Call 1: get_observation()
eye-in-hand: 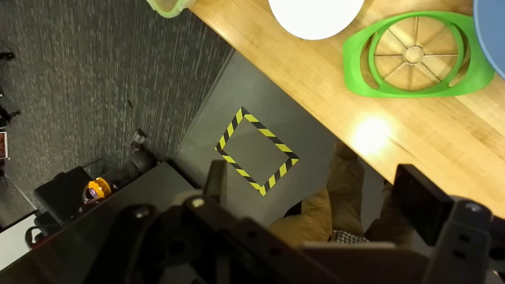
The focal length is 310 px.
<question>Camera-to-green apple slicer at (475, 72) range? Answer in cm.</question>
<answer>38.3</answer>
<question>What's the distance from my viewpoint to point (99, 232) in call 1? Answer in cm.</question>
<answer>202.9</answer>
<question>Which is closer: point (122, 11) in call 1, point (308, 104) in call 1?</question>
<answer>point (308, 104) in call 1</answer>
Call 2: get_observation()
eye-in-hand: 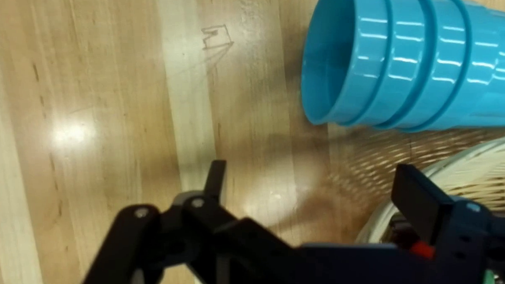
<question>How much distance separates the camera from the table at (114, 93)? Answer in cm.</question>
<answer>20.6</answer>
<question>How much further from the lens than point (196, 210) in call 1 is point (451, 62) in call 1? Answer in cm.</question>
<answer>31.8</answer>
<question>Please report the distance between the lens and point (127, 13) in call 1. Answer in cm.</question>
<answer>215.1</answer>
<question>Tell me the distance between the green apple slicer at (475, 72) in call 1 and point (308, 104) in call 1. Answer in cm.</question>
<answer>26.0</answer>
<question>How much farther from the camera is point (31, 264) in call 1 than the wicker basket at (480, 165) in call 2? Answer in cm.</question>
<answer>157.2</answer>
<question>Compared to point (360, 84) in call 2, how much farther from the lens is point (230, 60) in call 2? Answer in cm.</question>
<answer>6.7</answer>
